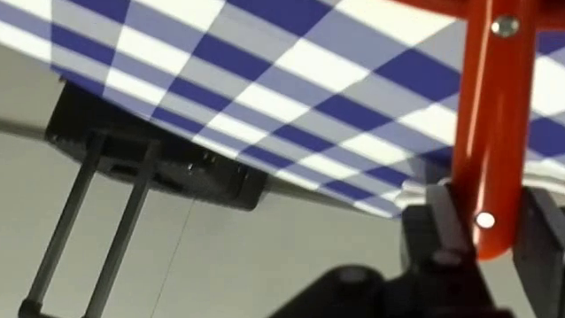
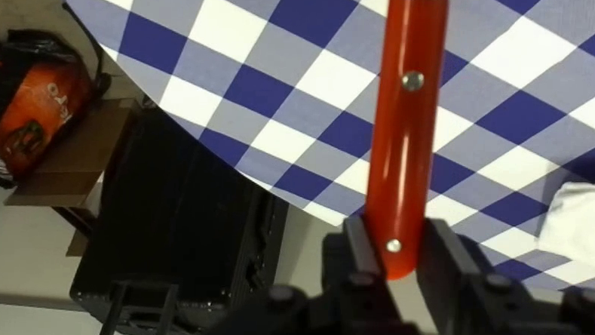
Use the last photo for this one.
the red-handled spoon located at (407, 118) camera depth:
15 cm
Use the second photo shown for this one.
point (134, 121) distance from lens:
146 cm
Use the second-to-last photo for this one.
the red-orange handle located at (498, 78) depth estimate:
14 cm
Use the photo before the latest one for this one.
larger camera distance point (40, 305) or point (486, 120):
Point (40, 305)
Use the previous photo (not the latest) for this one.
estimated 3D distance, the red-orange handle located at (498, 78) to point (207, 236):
139 cm
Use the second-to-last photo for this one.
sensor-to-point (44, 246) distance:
165 cm
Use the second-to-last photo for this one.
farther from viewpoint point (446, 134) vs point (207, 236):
Point (207, 236)
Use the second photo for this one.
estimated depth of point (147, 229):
122 cm
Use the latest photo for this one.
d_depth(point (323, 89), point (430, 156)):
23 cm
